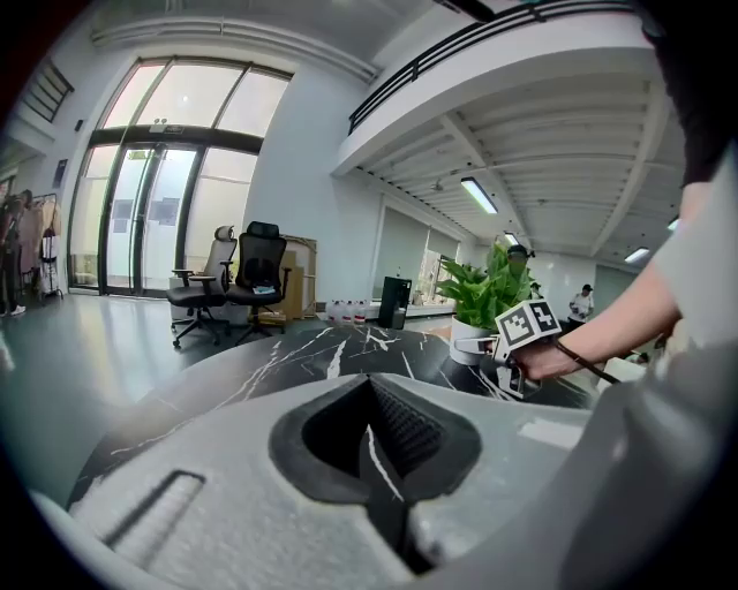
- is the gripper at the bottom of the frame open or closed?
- It looks open.
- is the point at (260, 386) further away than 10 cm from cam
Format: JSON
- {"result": true}
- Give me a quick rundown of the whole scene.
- It's a bright indoor space with tall glass doors, a couple of office chairs and an upper level with a railing. In front is a dark table with white veining, where someone's arm reaches in next to a leafy green plant in a white pot. A few people and a rack of clothes are visible in the background.
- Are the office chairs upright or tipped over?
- Upright.
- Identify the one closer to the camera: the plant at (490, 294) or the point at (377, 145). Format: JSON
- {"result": "plant at (490, 294)"}
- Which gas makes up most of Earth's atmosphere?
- Nitrogen makes up most of Earth's atmosphere.
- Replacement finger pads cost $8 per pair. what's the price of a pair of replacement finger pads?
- A pair of replacement finger pads costs $8.
